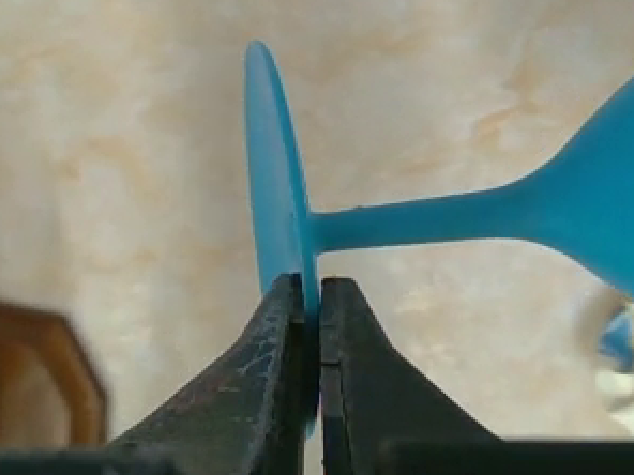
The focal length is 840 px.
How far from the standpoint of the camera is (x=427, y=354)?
0.377m

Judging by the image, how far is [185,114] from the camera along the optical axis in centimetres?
39.0

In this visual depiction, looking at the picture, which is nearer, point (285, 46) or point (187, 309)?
point (285, 46)

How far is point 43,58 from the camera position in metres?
0.406

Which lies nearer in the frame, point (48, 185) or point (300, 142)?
point (300, 142)

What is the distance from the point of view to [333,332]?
0.112m

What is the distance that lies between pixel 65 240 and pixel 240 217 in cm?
9.4

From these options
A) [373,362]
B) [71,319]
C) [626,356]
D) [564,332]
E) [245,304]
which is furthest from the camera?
[71,319]

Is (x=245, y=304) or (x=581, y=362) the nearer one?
(x=581, y=362)

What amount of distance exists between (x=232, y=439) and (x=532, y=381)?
30.6cm

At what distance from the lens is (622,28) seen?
331 mm

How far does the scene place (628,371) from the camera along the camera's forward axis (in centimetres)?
32.0

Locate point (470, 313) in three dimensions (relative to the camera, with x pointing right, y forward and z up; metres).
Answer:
(0.067, 0.368, -0.033)

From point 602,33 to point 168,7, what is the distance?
193 millimetres

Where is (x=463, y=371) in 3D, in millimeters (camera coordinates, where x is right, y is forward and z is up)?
(65, 373, -59)

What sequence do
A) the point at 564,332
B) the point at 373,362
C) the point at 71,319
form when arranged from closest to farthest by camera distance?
the point at 373,362, the point at 564,332, the point at 71,319

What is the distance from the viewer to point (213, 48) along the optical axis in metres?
0.381

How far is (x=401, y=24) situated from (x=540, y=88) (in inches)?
2.56

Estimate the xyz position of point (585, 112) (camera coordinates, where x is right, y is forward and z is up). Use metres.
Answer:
(0.111, 0.340, 0.052)

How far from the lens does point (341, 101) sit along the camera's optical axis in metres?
0.368

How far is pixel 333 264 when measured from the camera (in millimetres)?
382

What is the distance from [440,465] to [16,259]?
1.391 feet
